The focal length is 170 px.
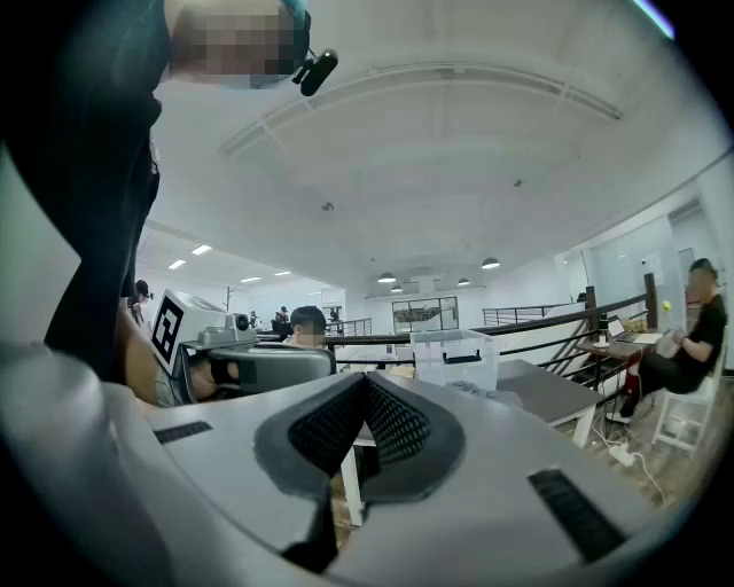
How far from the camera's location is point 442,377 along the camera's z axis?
0.690 meters

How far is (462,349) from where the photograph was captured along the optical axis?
0.686 metres

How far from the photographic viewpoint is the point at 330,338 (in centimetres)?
156.0

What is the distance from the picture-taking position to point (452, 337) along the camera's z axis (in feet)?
3.978

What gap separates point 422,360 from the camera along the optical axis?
724 mm
